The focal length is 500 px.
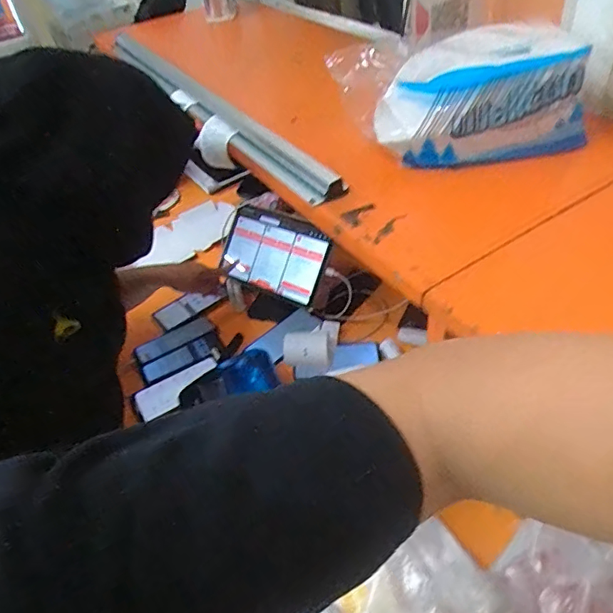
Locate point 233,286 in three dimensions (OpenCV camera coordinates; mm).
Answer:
(-153, -41, 1053)

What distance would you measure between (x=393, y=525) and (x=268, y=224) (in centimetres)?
87.4

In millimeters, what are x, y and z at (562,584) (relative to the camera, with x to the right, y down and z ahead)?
(286, 311, 563)

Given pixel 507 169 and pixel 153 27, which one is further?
pixel 153 27

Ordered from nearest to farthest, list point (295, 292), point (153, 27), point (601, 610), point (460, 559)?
point (601, 610) → point (460, 559) → point (295, 292) → point (153, 27)

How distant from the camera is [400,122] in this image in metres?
0.640

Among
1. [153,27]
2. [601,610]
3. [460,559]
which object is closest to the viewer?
[601,610]

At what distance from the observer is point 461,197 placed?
0.622 m

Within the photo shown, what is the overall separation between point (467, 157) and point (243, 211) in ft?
1.735

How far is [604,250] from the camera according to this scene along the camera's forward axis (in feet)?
1.740

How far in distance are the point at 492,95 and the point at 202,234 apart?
2.555 ft

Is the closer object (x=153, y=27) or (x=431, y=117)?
(x=431, y=117)

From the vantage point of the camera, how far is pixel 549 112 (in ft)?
2.025

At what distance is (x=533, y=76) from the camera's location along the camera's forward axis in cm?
58.8

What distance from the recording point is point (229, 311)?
1.078 m

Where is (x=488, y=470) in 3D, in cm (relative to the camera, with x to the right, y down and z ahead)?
(6.8, 6.1, 18.8)

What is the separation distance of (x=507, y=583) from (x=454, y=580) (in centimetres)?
6.2

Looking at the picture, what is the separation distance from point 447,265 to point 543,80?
0.264 meters

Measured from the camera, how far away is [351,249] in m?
0.590

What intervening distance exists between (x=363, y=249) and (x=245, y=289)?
1.698 feet

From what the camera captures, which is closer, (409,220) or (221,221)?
(409,220)

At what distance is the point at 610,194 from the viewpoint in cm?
58.8

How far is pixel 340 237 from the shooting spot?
1.969ft
